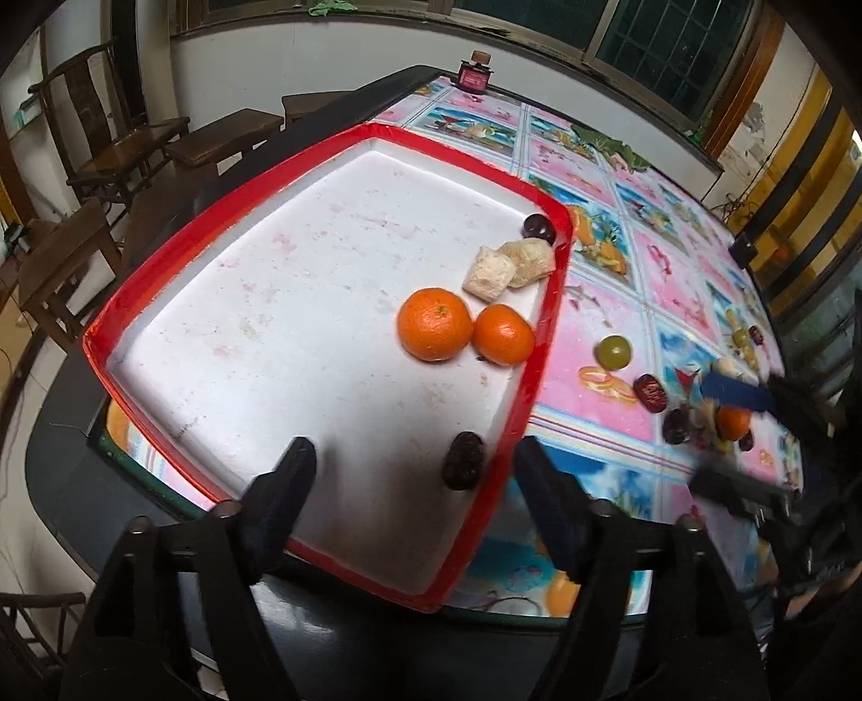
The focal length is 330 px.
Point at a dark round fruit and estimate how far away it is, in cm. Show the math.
Location: (462, 466)
Opposite edges: (445, 457), (482, 466)
Size in pixels = √((482 − 445)² + (466 − 457)²) = 38 px
Physical size ≈ 1.6 cm
Depth = focal length × physical size ÷ size in pixels = 330 × 1.6 ÷ 38 = 13.9 cm
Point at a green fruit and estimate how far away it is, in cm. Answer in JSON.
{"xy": [614, 351], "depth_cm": 19.1}
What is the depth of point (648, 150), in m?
0.95
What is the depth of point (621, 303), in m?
0.24
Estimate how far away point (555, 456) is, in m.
0.16
